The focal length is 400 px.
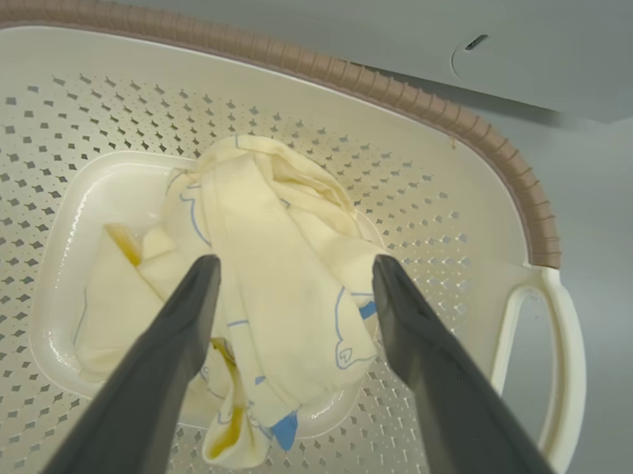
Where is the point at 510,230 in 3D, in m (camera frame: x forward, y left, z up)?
(0.158, -0.075, 0.003)

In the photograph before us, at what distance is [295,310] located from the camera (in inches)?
5.44

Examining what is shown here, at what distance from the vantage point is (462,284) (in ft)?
0.579

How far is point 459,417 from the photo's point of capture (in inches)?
2.65

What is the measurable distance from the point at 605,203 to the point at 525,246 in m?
0.287

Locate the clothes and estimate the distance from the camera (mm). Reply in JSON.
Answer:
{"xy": [267, 241], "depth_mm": 144}

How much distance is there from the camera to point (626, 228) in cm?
37.6

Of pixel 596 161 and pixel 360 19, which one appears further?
pixel 596 161

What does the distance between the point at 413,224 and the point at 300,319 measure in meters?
0.083

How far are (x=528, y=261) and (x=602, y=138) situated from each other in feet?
0.992

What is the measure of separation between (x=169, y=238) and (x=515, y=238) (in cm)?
14.0

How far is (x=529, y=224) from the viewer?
0.151 meters

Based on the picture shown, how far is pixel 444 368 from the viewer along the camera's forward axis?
0.075 meters

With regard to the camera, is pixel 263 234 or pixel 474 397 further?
pixel 263 234

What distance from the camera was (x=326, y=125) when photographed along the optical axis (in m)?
0.173

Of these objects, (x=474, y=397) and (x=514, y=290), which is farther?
(x=514, y=290)

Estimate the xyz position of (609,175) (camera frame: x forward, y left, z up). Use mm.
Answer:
(371, -270, 57)

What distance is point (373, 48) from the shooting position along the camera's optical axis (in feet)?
0.816
